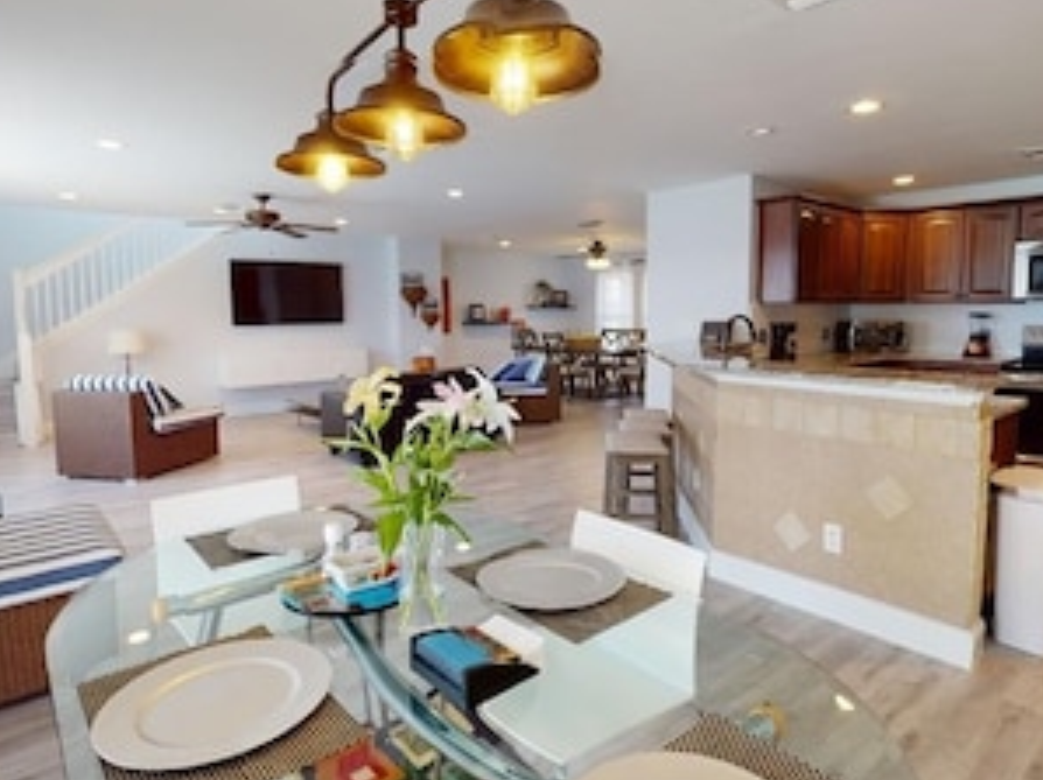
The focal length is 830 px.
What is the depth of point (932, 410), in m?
2.466
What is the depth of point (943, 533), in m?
2.476
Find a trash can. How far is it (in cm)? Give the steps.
Location: (1034, 554)
Opposite edges: (1030, 652), (1037, 466)
Size in the image = sqrt((1037 - 1030)^2 + (652 - 466)^2) = 186 px
Real size: about 55.4 cm
Depth = focal length * real size / size in the image = 830 * 55.4 / 186 = 247.2 cm
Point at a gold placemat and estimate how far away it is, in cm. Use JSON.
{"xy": [215, 778], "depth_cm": 123.5}
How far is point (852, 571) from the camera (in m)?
2.704
